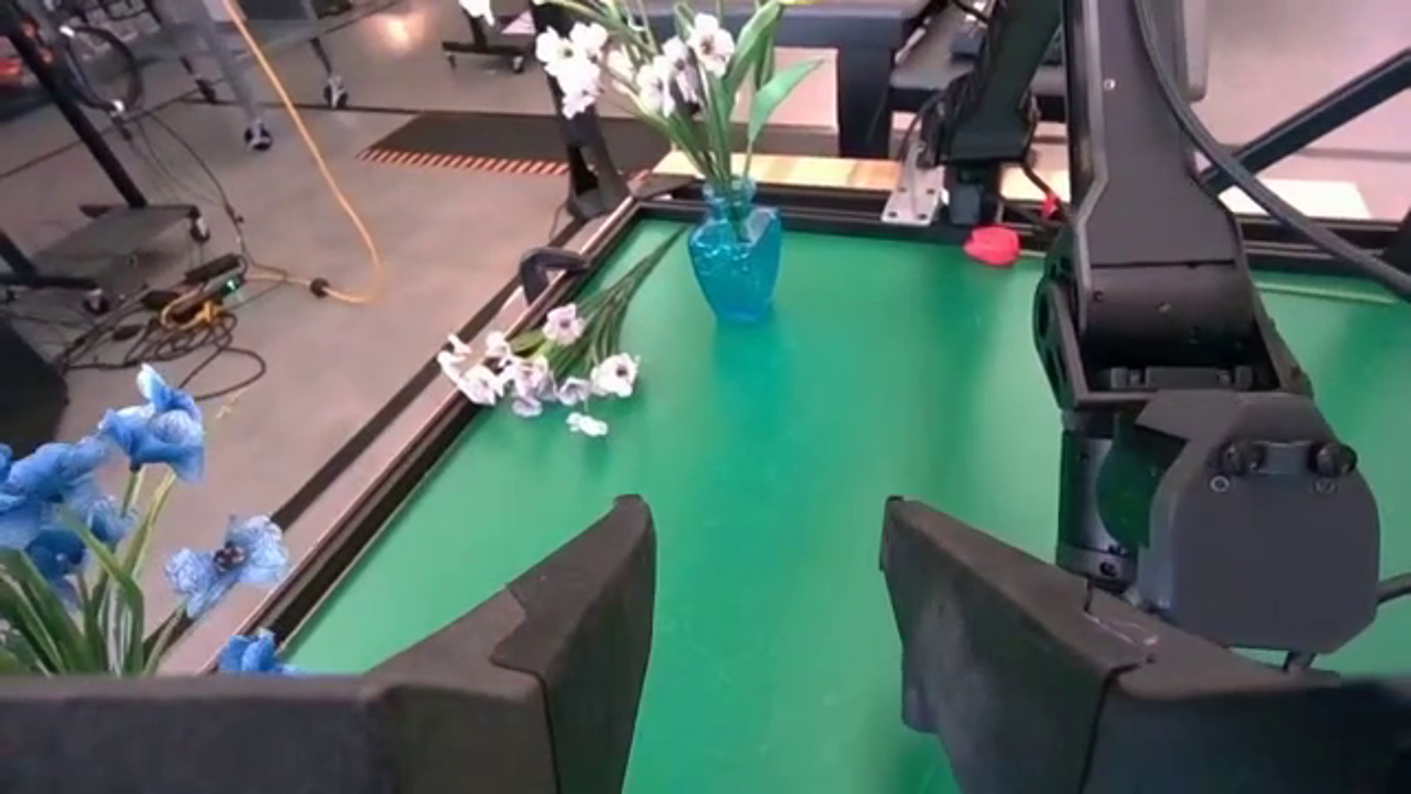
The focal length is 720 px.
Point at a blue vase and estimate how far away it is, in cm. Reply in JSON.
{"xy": [737, 239], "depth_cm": 60.6}
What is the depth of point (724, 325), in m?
0.67
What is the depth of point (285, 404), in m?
2.03
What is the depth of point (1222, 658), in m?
0.06
